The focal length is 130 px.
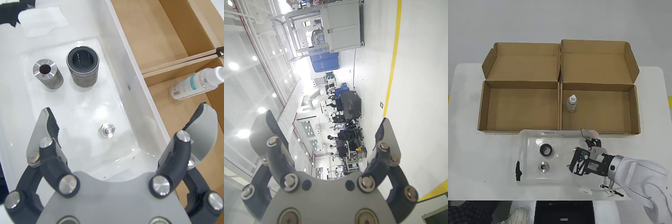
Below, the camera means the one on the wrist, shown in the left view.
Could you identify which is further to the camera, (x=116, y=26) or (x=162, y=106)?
(x=162, y=106)

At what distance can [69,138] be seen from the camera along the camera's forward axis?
0.245 metres

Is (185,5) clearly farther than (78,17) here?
Yes

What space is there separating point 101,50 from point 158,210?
292 mm

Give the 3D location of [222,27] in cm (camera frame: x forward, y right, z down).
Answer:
(36.3, 39.2, -29.7)

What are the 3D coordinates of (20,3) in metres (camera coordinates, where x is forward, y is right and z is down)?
(0.159, -0.134, -0.155)

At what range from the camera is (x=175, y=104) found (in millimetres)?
281

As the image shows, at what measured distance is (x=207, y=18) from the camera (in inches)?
14.53

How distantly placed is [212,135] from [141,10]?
0.374 meters

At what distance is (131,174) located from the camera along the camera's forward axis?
24.6cm

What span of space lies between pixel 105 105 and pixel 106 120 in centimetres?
3.2

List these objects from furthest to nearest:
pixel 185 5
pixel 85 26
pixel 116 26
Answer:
pixel 185 5 > pixel 85 26 > pixel 116 26

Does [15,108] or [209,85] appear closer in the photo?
[209,85]

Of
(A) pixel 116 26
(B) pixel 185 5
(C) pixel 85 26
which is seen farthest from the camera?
(B) pixel 185 5

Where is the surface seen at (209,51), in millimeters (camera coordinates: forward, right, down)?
(238, 213, -132)

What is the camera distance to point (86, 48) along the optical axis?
19.7cm

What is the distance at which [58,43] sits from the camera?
10.23 inches

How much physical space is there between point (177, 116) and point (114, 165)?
0.177m

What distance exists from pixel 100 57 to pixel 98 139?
17.9cm

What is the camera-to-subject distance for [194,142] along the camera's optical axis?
8.4 centimetres

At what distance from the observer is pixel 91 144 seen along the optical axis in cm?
24.9

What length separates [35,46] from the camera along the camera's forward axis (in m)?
0.247

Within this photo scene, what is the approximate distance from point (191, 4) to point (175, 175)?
38.9 cm
